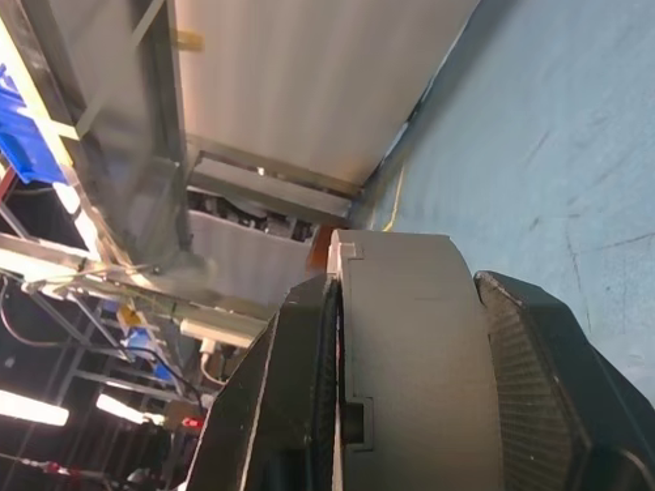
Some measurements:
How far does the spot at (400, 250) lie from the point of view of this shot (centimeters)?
10.0cm
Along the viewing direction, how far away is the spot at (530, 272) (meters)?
0.325m
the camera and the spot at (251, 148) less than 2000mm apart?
Yes
